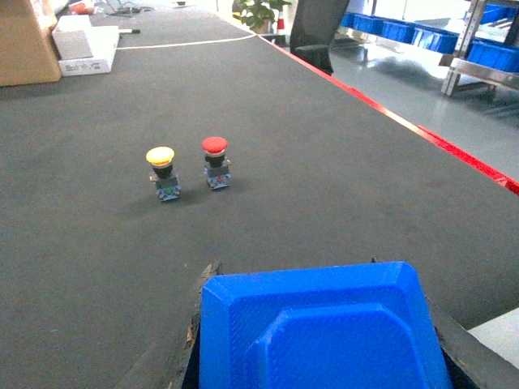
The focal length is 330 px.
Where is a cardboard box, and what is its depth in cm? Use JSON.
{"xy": [105, 36], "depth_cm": 122.3}
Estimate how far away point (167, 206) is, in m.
0.495
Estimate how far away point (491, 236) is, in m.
0.450
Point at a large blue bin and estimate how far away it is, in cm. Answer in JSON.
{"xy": [350, 327], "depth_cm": 6.1}
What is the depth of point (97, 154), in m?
0.628
